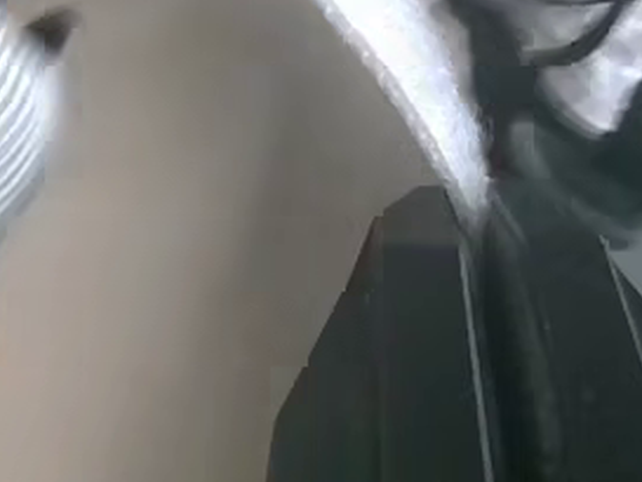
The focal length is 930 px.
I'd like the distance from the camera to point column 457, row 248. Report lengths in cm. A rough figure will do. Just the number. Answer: 8
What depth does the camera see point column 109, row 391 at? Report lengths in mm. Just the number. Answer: 194
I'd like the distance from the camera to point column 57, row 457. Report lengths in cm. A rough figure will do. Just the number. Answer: 18
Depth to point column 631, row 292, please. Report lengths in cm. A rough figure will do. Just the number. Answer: 7
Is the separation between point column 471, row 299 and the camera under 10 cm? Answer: yes
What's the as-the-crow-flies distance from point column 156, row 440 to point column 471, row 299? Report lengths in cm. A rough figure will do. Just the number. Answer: 14
